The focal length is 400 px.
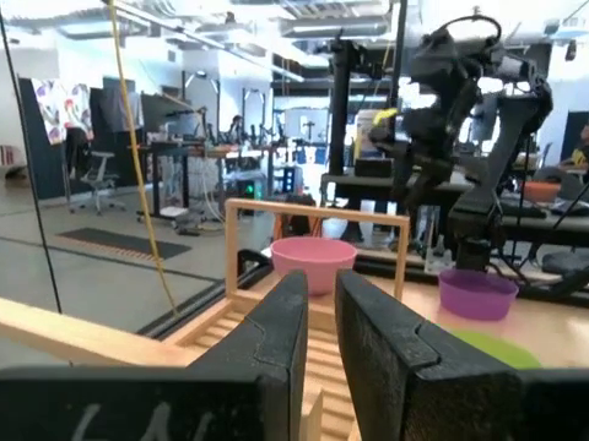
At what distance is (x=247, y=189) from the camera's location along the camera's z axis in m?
4.50

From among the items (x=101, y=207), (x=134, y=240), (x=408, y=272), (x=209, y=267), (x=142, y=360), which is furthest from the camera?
(x=101, y=207)

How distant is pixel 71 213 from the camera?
4.34 metres

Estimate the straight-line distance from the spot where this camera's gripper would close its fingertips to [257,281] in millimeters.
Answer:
602

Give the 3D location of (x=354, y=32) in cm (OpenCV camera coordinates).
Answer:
(68.7, -218.4, 462.2)

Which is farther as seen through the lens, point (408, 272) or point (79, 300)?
point (79, 300)

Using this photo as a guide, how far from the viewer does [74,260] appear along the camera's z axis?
3.12m

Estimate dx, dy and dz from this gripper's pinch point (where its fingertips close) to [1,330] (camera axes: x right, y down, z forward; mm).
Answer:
(-146, 32, 73)

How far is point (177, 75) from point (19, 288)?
310.1 centimetres

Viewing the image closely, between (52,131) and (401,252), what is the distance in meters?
4.28

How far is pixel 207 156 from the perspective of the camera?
3888mm

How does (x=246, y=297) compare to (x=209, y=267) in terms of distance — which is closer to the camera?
(x=246, y=297)

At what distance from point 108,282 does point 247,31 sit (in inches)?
130.31

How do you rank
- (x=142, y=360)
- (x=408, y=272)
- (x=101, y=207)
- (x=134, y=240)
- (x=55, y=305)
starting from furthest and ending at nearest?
(x=101, y=207) → (x=134, y=240) → (x=55, y=305) → (x=408, y=272) → (x=142, y=360)

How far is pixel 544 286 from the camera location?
69.9 cm

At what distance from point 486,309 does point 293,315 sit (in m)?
0.61

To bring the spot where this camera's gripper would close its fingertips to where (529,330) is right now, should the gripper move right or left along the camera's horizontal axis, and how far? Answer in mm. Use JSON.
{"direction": "right", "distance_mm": 328}

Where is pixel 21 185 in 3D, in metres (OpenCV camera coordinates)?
(-3.470, -0.445, 4.940)

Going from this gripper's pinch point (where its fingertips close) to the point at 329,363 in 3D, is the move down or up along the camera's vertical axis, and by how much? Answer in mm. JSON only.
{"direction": "down", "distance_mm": 146}

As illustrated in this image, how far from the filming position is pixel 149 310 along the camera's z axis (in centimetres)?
239.6

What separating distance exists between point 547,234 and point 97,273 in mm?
2853

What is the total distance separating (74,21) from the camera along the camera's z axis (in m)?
4.50

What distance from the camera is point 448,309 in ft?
2.04

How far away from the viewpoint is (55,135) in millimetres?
3872

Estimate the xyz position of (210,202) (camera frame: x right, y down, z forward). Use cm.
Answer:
(-90.4, -19.0, 425.7)

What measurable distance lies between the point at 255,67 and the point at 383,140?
4516 millimetres

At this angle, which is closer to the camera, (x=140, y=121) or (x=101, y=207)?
(x=140, y=121)
